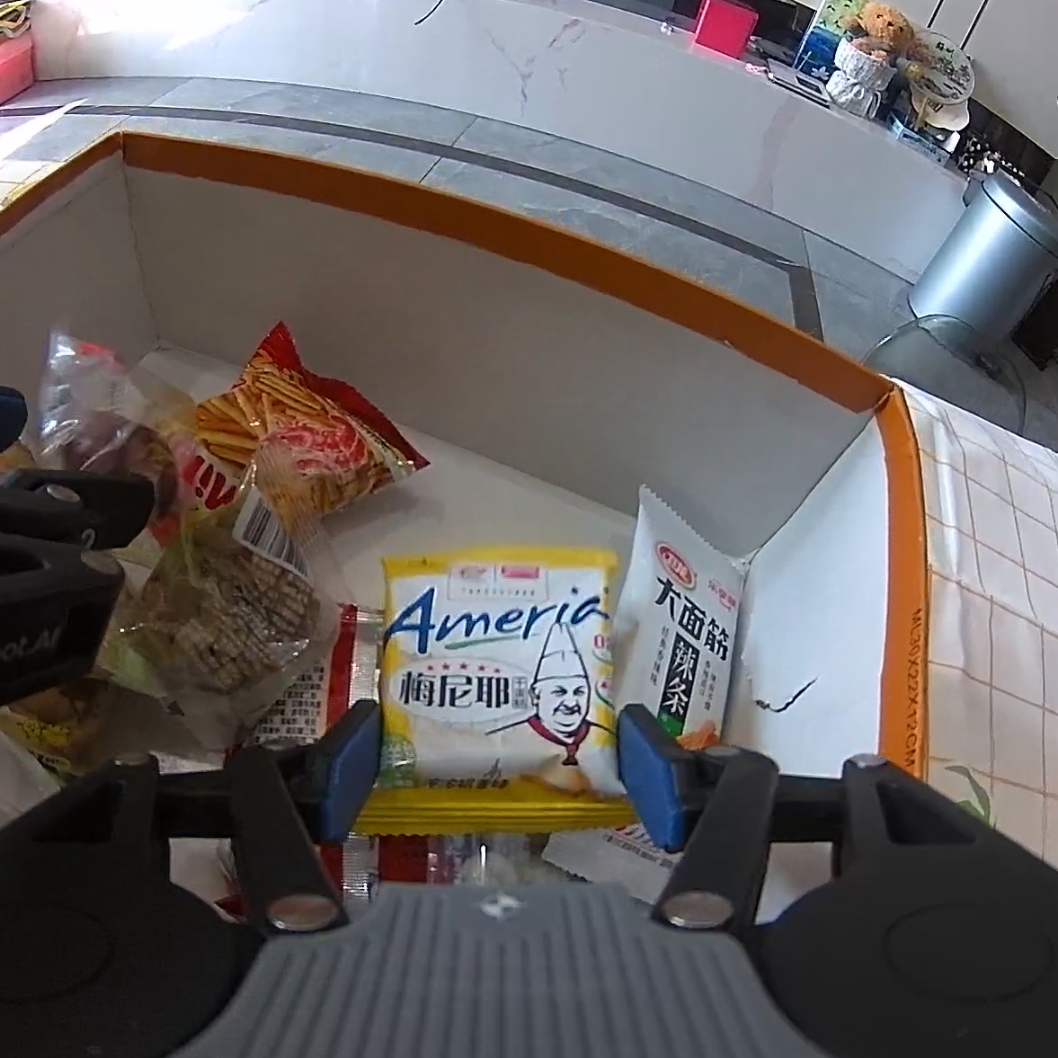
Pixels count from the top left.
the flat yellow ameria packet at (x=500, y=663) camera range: 13.8 centimeters
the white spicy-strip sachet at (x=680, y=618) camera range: 21.8 centimeters
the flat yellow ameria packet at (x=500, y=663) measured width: 4.7 centimeters
